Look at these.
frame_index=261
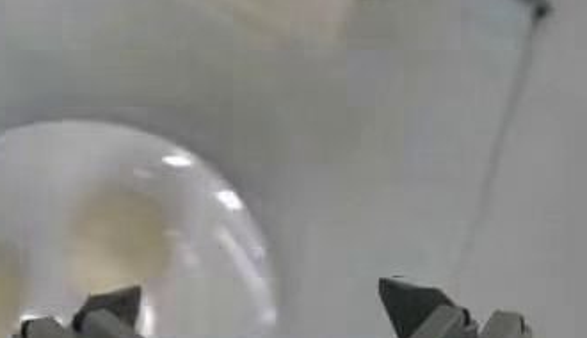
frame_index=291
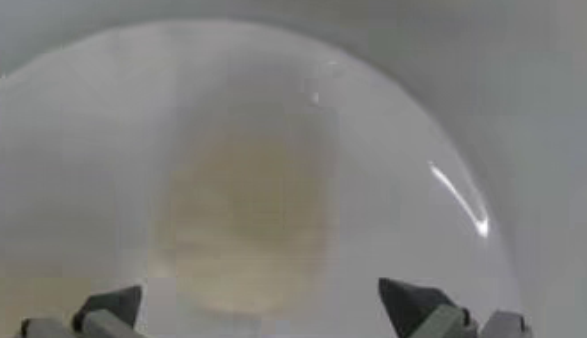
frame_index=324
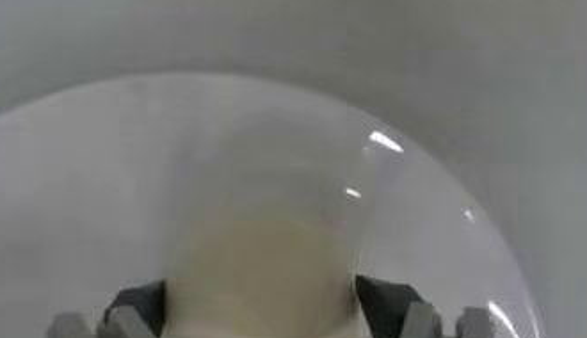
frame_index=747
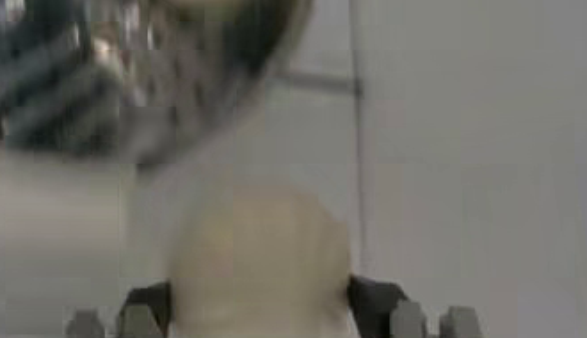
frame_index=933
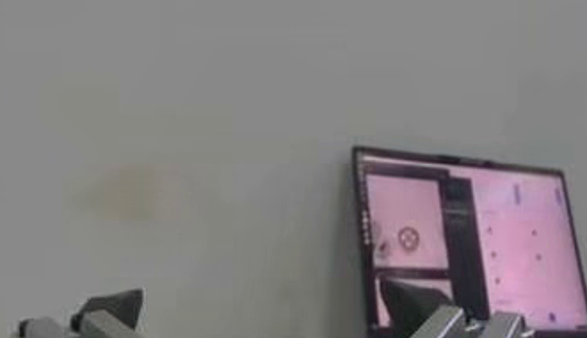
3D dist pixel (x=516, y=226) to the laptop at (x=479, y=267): 0.095 m
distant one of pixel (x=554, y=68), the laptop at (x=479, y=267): pixel (x=554, y=68)
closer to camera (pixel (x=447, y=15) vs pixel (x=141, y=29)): pixel (x=141, y=29)
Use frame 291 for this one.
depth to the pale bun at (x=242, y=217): 0.274 m
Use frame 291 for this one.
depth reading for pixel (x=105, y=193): 0.253 m
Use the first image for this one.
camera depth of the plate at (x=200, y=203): 0.448 m
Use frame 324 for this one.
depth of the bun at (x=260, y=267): 0.227 m
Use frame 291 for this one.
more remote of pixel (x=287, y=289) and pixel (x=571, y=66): pixel (x=571, y=66)
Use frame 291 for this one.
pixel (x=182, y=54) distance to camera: 0.250 m
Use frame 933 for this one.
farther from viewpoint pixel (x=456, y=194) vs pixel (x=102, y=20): pixel (x=456, y=194)
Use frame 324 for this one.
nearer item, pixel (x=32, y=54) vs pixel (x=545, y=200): pixel (x=32, y=54)
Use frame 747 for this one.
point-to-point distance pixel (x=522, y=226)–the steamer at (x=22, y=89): 0.369 m
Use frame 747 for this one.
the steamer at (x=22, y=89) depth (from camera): 0.334 m
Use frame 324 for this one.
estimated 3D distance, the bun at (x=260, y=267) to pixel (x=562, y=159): 0.155 m
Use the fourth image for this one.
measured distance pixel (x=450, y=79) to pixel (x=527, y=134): 0.095 m
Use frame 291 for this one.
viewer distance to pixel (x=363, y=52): 0.299 m
